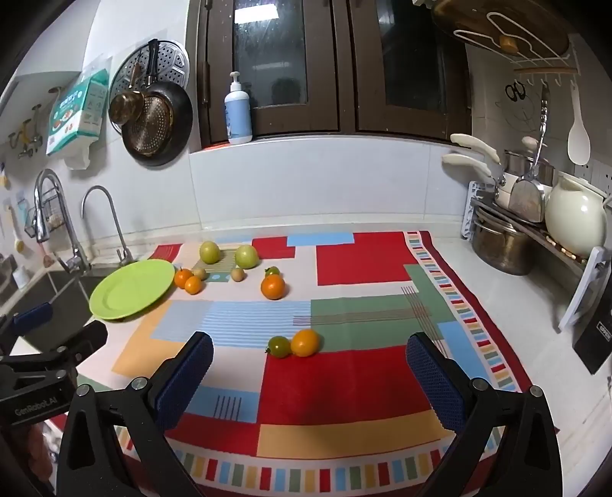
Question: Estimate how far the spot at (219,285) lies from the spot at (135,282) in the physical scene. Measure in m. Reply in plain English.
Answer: The actual distance between the spot at (135,282) and the spot at (219,285) is close to 0.223 metres.

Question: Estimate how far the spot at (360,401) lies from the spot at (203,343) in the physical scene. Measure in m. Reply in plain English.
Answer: The actual distance between the spot at (203,343) and the spot at (360,401) is close to 0.196 metres.

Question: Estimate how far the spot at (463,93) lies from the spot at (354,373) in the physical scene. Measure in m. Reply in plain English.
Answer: The actual distance between the spot at (354,373) and the spot at (463,93) is close to 0.746 metres.

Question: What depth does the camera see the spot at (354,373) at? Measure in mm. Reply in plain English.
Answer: In this image, the depth of the spot at (354,373) is roughly 250 millimetres.

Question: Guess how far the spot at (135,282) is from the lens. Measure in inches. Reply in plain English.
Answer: The distance from the camera to the spot at (135,282) is 16.7 inches.

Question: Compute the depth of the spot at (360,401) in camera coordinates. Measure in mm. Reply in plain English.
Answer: The camera sees the spot at (360,401) at a depth of 217 millimetres.

